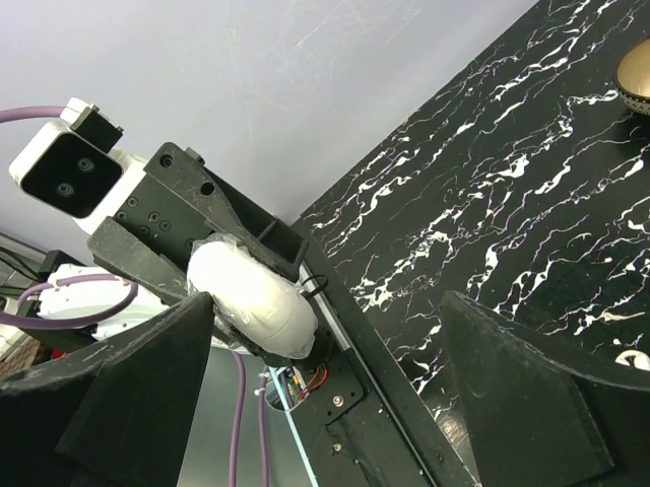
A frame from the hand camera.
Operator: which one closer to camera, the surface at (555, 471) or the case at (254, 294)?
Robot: the surface at (555, 471)
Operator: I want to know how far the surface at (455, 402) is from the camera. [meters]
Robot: 0.442 m
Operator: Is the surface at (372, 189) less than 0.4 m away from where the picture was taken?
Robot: nope
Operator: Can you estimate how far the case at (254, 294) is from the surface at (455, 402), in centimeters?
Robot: 37.7 cm
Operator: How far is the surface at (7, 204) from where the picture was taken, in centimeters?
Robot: 59.4 cm
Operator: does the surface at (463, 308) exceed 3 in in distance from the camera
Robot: yep
